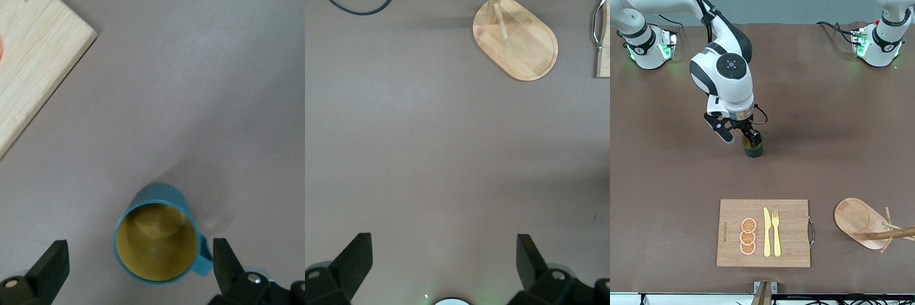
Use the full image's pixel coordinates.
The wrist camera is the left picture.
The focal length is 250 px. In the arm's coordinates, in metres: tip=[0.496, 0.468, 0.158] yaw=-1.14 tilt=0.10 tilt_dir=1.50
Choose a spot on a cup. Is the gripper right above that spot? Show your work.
Cup: at (157, 243)
Where the gripper would land: (158, 191)
Offset right in the image: about -0.002 m
Offset up in the image: about -0.064 m
Image right, in the arm's axes = (cos(yaw), sin(yaw)) = (cos(-1.14), sin(-1.14)) = (0.418, -0.909)
Image up, in the arm's axes = (-sin(yaw), cos(yaw)) = (0.909, 0.418)
Move = offset right * image right + offset up * image up = -0.002 * (0.418, -0.909) + (-0.064) * (0.909, 0.418) = (-0.059, -0.025) m
Goal = tip + move = (0.496, 0.468) + (-0.059, -0.025) = (0.437, 0.443) m
Length of the move = sqrt((-0.059)^2 + (-0.025)^2) = 0.064 m
Lined up (within 0.02 m)? 0.064 >= 0.02, so no
